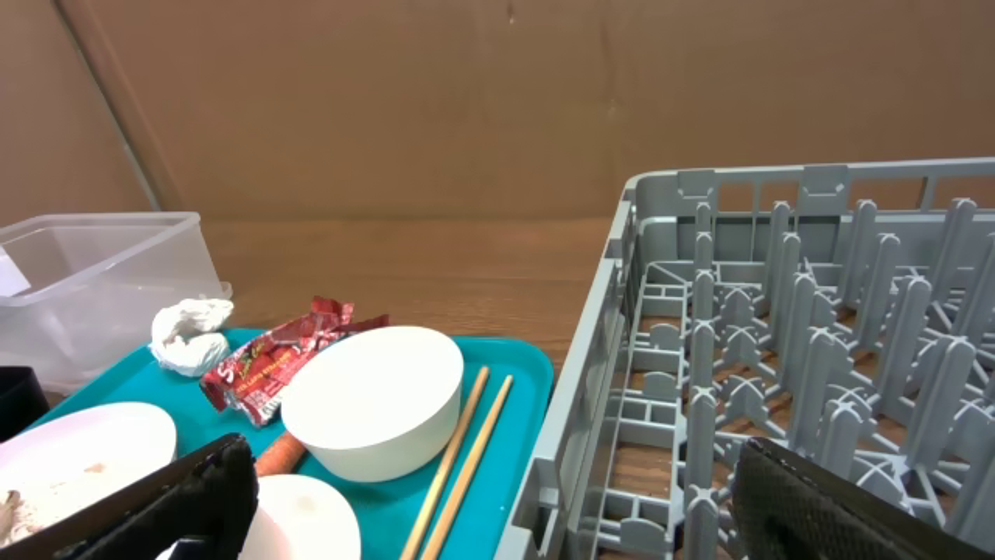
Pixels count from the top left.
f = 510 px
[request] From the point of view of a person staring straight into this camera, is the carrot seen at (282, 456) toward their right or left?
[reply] Right.
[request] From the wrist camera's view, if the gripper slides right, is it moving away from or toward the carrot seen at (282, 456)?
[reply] Away from.
